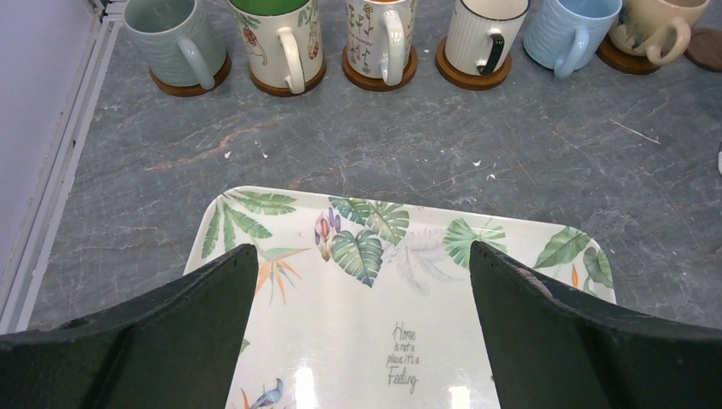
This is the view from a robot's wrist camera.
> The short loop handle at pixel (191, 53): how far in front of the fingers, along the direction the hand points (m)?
0.330 m
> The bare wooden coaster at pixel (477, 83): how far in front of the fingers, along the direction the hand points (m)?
0.372 m
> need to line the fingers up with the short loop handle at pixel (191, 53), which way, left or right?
left
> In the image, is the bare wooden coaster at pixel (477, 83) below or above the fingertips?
above
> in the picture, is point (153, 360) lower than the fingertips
yes
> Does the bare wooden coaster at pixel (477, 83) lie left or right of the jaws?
right
